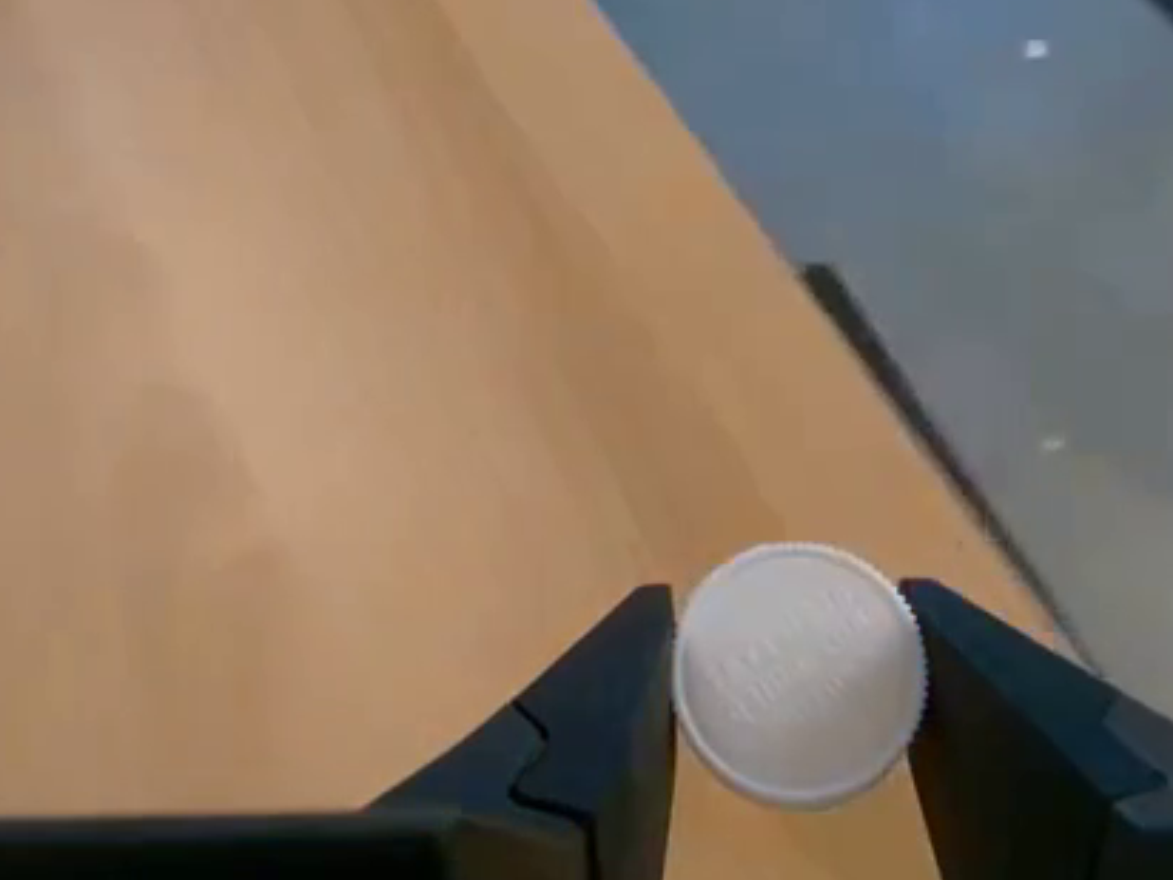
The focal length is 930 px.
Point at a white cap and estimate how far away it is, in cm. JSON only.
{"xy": [798, 645], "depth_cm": 9.3}
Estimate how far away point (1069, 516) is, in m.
1.264
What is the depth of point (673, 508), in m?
0.178
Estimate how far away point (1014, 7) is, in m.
1.596
